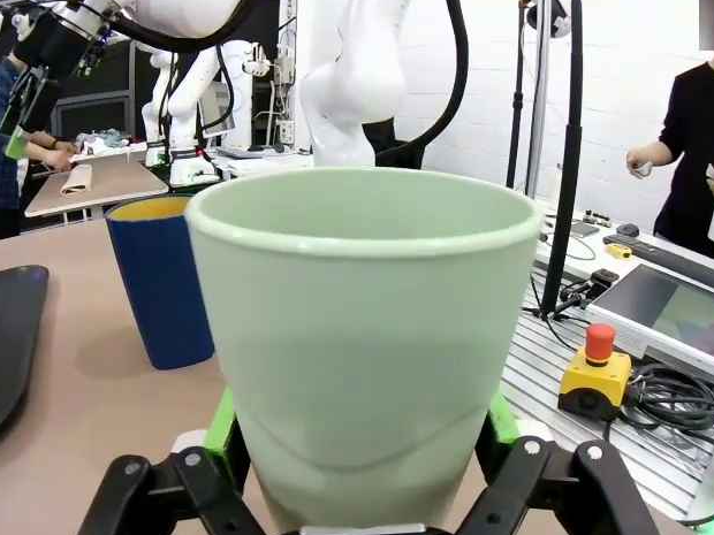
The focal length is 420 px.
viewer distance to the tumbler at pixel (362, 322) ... 7.0 centimeters
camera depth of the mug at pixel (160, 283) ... 25.6 centimeters
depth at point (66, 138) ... 358.8 centimeters
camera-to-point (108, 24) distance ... 37.9 centimeters
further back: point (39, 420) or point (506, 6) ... point (506, 6)
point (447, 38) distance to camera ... 287.1 centimeters
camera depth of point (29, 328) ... 30.5 centimeters
